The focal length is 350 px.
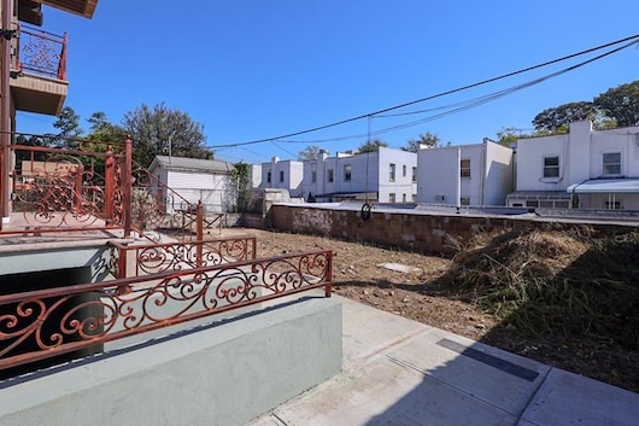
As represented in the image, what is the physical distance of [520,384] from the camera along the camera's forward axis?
120 inches

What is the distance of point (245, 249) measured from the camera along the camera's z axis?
4260 millimetres

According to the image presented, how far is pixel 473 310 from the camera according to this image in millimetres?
4849

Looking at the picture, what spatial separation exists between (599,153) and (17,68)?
71.6ft

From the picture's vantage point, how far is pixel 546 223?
6609 millimetres

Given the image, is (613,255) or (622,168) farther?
(622,168)

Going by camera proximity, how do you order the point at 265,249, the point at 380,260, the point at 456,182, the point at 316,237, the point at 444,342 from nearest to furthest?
the point at 444,342, the point at 380,260, the point at 265,249, the point at 316,237, the point at 456,182

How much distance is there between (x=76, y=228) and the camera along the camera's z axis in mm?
3988

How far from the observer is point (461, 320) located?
452 centimetres

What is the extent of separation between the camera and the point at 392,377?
10.0ft

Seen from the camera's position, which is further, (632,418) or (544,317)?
(544,317)

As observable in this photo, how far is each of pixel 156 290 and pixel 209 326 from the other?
0.55 m

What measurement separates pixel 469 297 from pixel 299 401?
3.55 m

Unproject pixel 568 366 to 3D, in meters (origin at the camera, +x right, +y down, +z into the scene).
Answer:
(2.31, 1.42, 3.41)

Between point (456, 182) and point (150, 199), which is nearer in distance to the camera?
point (150, 199)

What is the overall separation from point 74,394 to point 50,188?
4061 millimetres

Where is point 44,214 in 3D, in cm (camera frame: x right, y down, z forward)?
(-363, 1, 440)

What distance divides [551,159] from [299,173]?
17.8 m

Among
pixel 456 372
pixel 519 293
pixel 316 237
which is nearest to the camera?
pixel 456 372

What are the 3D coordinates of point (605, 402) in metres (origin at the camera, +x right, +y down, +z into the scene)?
(2.17, 1.43, 2.80)

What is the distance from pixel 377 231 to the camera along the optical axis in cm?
1013

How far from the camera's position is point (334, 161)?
2594 cm

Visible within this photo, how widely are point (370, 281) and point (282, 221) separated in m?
8.32
